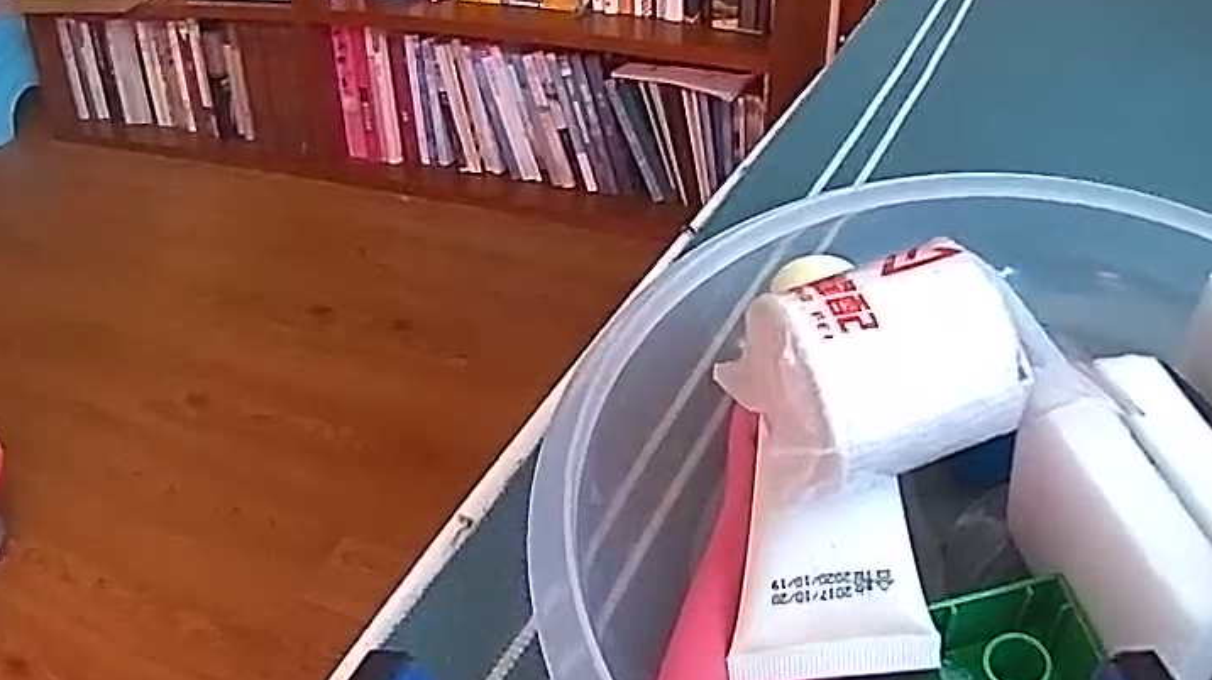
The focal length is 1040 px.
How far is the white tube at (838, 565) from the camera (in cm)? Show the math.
Actual size ≈ 3.1 cm
Edge pixels: (743, 577), (915, 557)
Apparent size = √((915 − 743)² + (577 − 557)²) = 173 px
Distance = focal length × actual size / apparent size = 1040 × 3.1 / 173 = 18.6 cm
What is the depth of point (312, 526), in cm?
109.1
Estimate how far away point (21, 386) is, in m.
1.226
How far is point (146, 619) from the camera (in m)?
0.964
